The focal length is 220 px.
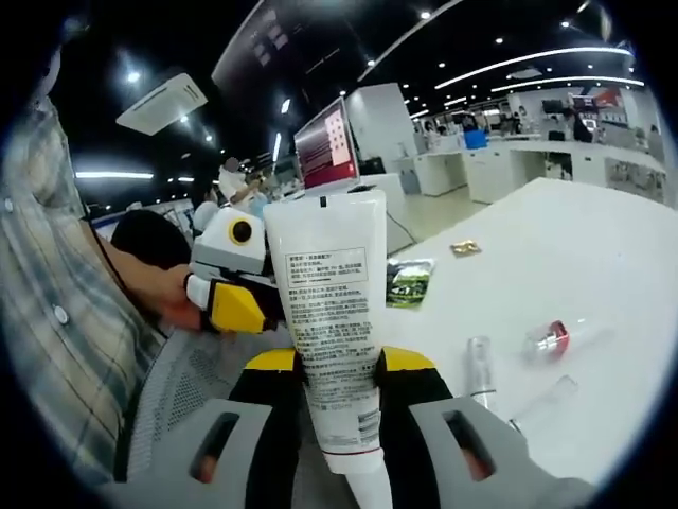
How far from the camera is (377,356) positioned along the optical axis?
97mm

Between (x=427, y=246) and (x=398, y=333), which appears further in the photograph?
(x=427, y=246)

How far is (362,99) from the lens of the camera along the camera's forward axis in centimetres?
390.3

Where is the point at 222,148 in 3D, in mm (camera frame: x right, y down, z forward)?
(-2724, -2351, 4290)

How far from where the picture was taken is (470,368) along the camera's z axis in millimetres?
193

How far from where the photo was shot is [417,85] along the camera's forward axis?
14.266 feet

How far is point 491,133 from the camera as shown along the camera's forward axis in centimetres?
410.5

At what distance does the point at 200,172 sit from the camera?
4.472 metres

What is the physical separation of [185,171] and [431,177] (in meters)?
5.420

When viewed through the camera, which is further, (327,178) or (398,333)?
(327,178)

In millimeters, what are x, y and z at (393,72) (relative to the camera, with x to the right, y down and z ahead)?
(1142, -3850, 3622)

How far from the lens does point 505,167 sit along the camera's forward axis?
74.76 inches

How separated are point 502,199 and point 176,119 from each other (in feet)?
10.882

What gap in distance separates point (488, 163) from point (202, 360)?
2970 mm

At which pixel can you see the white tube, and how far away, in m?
(328, 318), 0.093 m

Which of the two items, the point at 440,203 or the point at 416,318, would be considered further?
the point at 440,203

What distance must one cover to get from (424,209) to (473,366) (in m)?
3.185

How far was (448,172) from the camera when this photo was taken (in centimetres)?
334.8
